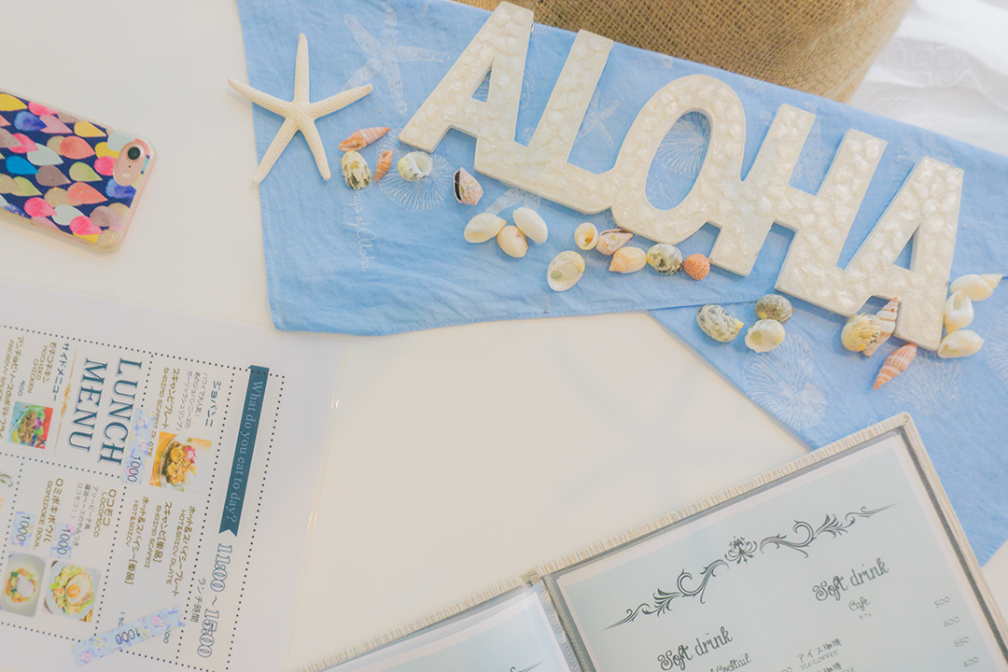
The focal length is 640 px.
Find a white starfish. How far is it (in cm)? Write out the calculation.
Pixel: (299, 113)
Opposite edges: (257, 184), (307, 40)
Apparent span = √((307 − 257)² + (184 − 40)²) = 152 px
True span ≈ 9.2 cm
Distance from the camera = focal length × true span / apparent span = 640 × 9.2 / 152 = 38.7 cm
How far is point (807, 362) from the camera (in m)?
0.383
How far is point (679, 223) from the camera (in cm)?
38.2
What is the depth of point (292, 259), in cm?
39.0
